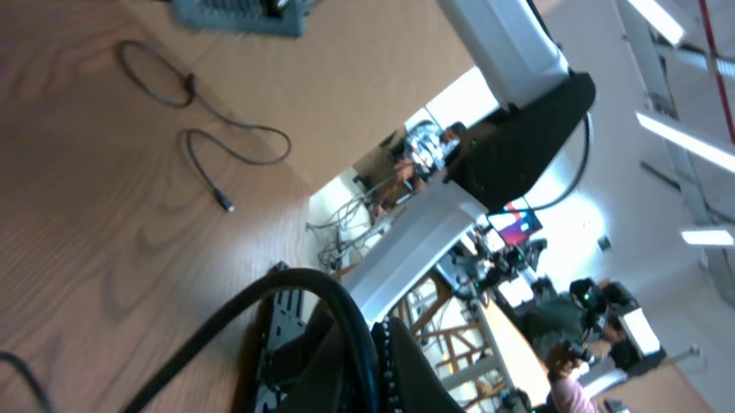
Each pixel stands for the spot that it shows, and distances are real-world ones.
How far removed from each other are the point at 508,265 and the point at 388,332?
6.146ft

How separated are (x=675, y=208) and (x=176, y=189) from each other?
5.697 m

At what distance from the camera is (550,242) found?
187.63 inches

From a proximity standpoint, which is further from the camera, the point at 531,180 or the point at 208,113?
the point at 208,113

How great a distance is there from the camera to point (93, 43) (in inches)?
23.26

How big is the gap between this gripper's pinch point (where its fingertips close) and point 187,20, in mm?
192

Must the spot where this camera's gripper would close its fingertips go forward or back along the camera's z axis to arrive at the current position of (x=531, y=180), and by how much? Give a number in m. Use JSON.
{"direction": "forward", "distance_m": 0.223}

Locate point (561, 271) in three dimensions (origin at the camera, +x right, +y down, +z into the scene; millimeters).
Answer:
(2538, 857, 4927)

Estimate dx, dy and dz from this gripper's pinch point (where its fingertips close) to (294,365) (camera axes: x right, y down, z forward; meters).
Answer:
(-0.087, 0.152, 0.339)

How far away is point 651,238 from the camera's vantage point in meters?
4.738

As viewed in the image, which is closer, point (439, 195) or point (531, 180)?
point (531, 180)

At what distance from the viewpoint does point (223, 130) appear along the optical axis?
771mm

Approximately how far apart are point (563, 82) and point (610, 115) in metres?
4.543

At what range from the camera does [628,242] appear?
477.6cm

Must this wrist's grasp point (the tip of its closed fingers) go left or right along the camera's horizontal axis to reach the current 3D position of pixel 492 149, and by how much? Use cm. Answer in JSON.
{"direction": "right", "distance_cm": 10.4}

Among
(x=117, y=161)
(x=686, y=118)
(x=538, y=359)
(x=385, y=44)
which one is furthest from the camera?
(x=686, y=118)

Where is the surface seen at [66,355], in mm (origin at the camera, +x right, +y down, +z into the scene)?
(-269, 131, 326)

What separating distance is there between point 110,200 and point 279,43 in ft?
1.629

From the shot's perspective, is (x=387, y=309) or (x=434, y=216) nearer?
(x=434, y=216)

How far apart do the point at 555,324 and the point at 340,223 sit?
182.8 cm

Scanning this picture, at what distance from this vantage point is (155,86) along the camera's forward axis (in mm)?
661

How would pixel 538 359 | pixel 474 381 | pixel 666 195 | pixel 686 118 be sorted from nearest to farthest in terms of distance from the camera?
1. pixel 474 381
2. pixel 538 359
3. pixel 686 118
4. pixel 666 195

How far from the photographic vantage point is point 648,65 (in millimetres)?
3640

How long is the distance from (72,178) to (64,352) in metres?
0.204

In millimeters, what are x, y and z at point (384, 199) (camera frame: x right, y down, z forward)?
(145, -78, 3768)

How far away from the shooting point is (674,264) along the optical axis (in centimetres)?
489.7

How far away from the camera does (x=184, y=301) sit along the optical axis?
45.9cm
